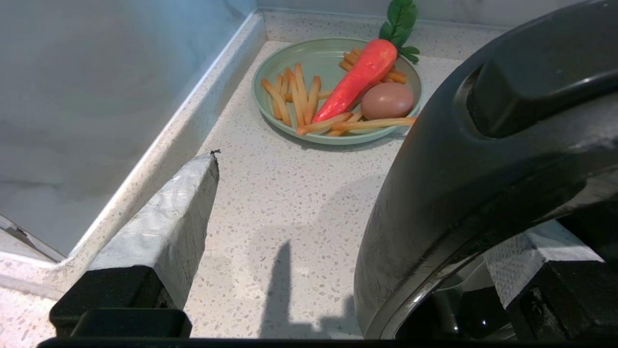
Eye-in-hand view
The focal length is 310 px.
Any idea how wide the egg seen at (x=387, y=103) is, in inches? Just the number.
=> 2.2
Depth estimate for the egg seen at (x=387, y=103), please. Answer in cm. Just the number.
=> 32.9
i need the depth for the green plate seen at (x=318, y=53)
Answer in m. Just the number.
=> 0.431
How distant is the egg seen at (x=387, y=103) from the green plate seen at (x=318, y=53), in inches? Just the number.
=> 6.1
